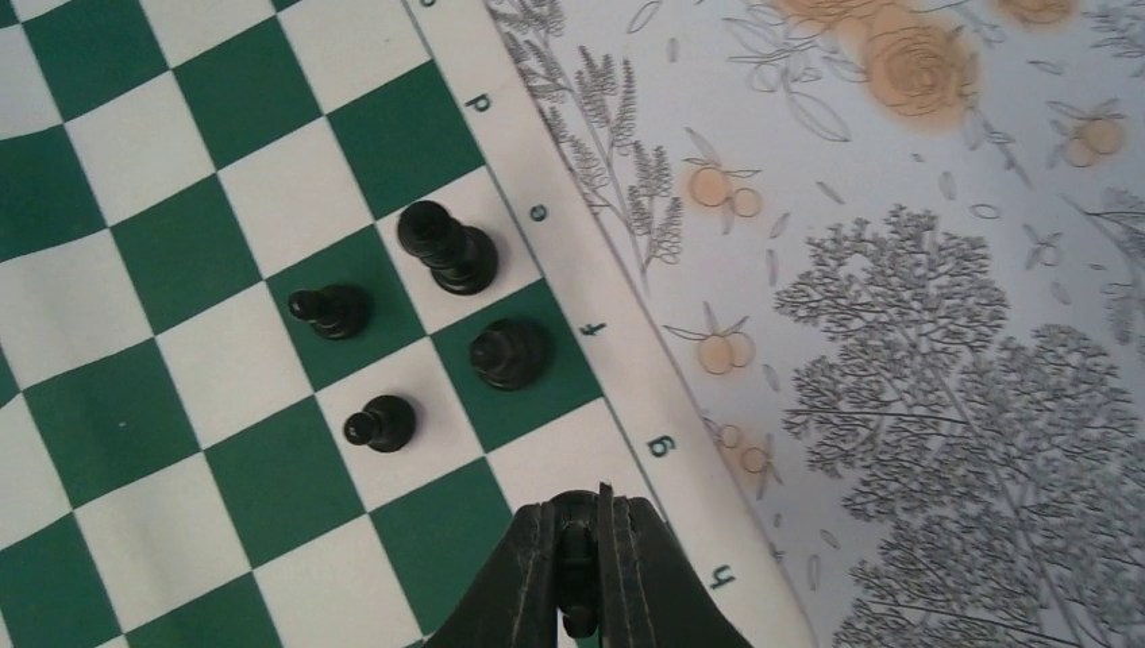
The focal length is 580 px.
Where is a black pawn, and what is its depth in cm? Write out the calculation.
Pixel: (451, 246)
Edge pixels: (426, 267), (466, 227)
Apparent size = √((466 − 426)² + (267 − 227)²) = 57 px
Real size ≈ 1.3 cm
Depth = focal length × real size / apparent size = 580 × 1.3 / 57 = 13.2 cm
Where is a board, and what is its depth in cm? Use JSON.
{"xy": [228, 131], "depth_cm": 17.4}
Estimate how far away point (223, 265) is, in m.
0.17
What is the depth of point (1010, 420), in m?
0.15
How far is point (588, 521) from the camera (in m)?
0.10
